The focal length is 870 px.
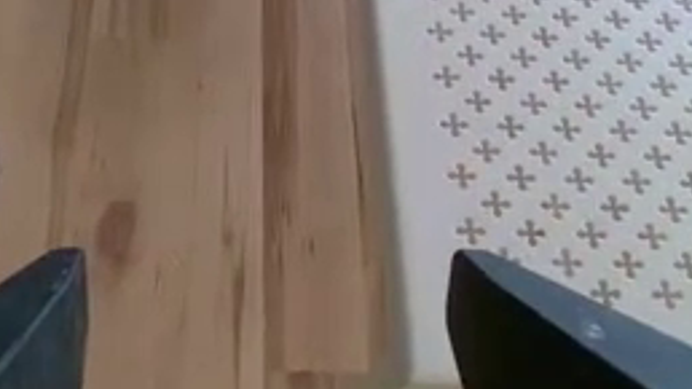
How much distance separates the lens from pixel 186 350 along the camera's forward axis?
361 millimetres

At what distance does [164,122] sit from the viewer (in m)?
0.408

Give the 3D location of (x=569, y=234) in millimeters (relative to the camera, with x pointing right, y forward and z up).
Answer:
(56, 239, -10)

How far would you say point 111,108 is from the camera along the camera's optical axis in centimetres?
40.6

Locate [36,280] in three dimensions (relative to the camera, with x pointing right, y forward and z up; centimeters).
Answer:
(-3.3, 9.0, -0.9)

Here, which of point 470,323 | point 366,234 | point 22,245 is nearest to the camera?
point 470,323

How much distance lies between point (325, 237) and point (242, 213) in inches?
1.52

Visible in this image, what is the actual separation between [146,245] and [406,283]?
18.5cm

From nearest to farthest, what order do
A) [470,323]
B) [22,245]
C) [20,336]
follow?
[20,336] < [470,323] < [22,245]

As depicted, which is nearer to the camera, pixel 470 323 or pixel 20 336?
pixel 20 336

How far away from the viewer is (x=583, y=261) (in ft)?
0.772

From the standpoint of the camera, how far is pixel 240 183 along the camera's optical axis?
0.401 meters

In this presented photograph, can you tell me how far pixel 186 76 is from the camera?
42.2 cm

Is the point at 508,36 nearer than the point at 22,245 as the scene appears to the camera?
Yes

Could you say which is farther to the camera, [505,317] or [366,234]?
[366,234]

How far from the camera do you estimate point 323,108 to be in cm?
42.8

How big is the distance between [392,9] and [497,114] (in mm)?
45

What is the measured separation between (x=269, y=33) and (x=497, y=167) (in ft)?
0.744

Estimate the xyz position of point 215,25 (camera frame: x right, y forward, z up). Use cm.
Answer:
(-6.7, 44.0, 8.7)

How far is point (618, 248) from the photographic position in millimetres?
239

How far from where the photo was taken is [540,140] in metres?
0.251

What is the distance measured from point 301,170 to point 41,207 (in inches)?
4.77

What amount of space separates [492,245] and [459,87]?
0.049m
